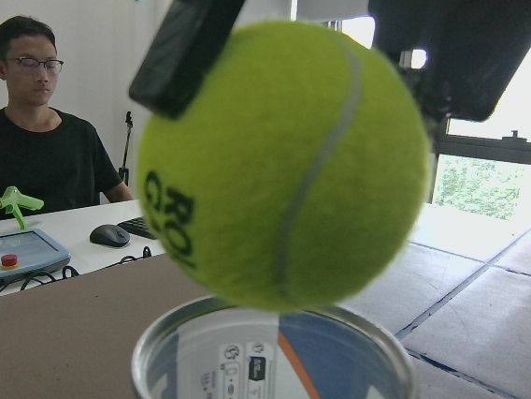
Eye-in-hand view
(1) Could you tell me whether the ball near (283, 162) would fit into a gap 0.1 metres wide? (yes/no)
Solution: Yes.
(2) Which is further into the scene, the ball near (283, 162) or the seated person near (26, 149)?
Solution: The seated person.
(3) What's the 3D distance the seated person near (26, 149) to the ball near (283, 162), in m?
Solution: About 1.470 metres.
